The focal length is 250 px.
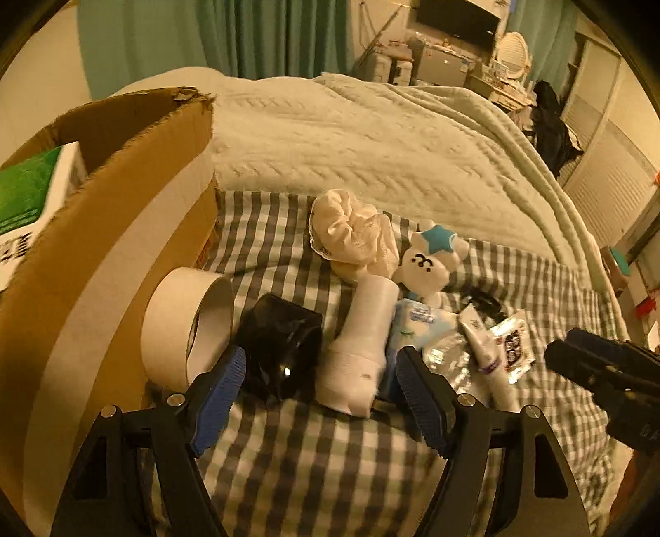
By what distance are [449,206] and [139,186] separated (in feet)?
0.898

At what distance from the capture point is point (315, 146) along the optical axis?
26.7 cm

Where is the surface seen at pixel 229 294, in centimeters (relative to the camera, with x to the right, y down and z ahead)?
(-6.4, 1.0, 17.0)

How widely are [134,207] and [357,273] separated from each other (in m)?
0.158

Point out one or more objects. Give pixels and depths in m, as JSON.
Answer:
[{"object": "cardboard box", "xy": [124, 231], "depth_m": 0.085}, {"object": "cream cloth", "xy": [351, 236], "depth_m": 0.193}, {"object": "plush toy", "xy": [429, 256], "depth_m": 0.191}, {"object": "white bottle", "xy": [363, 351], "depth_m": 0.157}, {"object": "white tape roll", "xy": [188, 326], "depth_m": 0.113}, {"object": "blue wipes pack", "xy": [417, 322], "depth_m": 0.166}]

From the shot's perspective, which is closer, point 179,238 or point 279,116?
point 179,238

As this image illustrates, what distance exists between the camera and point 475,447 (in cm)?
4.9

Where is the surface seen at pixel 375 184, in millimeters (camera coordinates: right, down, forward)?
(56, -100, 248)

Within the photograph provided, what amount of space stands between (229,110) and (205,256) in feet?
0.996

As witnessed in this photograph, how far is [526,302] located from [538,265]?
4.8cm

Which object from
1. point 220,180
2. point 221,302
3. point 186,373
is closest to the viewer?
point 186,373

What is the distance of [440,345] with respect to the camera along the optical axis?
0.149m

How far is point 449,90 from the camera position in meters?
0.449

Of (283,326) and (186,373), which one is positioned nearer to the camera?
(186,373)

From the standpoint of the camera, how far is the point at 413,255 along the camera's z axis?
0.650 ft

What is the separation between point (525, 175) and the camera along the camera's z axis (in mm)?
331

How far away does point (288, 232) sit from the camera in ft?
0.751

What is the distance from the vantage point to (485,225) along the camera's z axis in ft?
0.779
